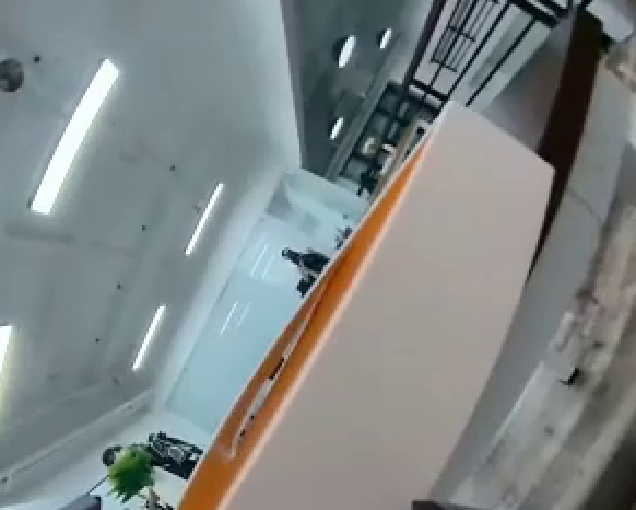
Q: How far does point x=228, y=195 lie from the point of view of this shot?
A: 601cm
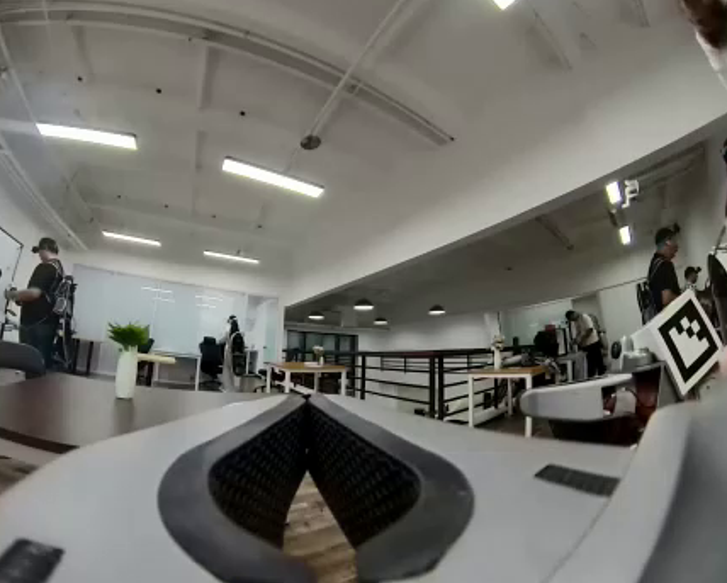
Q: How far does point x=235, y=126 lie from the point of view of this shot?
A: 262cm
